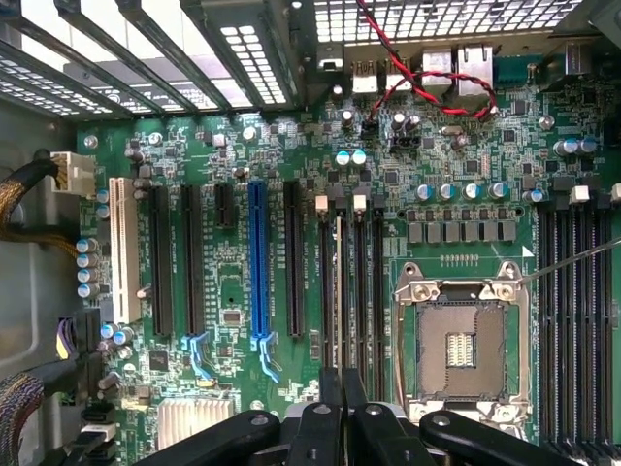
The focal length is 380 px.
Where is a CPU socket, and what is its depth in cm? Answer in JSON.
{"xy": [460, 341], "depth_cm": 22.1}
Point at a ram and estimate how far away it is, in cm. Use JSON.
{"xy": [339, 282], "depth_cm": 22.3}
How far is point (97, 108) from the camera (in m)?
0.215
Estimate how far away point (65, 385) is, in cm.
18.3
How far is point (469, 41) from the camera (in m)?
0.185
